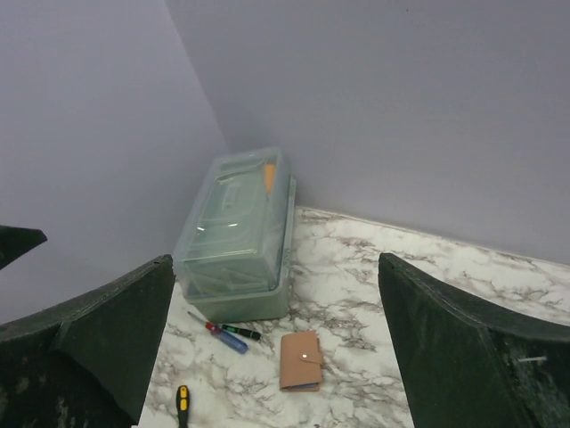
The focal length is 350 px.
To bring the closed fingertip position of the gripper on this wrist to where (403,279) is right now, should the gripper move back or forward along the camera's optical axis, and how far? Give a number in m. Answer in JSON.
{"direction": "back", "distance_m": 0.034}

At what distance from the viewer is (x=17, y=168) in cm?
64.8

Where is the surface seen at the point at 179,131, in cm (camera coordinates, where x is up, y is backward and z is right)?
(22.5, -92.3, -28.7)

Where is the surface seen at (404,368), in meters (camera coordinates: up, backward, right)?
(-0.051, -0.116, 0.039)

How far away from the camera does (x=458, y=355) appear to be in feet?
0.257

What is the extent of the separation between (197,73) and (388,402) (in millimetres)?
886

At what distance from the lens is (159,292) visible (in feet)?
0.436

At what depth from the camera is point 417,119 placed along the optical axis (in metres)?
0.677

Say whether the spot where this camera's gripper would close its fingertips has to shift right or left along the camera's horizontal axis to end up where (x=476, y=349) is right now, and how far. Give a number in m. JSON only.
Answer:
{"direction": "right", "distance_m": 0.044}

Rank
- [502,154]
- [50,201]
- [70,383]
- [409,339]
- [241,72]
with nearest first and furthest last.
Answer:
[70,383], [409,339], [502,154], [50,201], [241,72]

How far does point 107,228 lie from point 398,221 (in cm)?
70.6

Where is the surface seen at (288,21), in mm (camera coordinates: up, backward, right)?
(388, -692, 1)

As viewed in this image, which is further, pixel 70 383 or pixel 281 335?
pixel 281 335

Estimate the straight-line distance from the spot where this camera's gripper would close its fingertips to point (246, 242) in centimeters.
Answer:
52.4

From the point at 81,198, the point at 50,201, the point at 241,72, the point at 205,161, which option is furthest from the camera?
the point at 205,161

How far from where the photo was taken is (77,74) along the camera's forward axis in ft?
2.284

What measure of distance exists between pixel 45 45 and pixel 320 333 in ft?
2.511

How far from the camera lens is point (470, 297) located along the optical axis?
94 mm

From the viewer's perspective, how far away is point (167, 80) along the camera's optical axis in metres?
0.868

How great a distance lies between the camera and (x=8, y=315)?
2.252 feet

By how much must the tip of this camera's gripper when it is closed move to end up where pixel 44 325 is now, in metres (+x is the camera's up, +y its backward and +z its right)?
(-0.005, 0.071, -0.049)

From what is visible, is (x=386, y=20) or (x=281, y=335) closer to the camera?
(x=386, y=20)

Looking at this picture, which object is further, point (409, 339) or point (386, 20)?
point (386, 20)

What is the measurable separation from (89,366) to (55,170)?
757mm

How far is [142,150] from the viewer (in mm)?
850

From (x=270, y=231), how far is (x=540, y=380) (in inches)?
26.09

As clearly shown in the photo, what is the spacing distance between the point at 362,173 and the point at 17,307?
0.795 m
